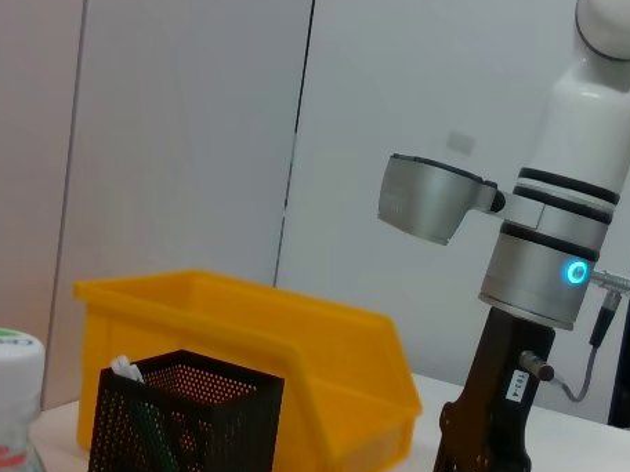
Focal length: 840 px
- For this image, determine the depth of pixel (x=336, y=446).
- It's roughly 504 millimeters from the lens.
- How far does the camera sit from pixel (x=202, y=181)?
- Close to 827 millimeters.
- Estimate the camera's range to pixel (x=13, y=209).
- 601 millimeters.
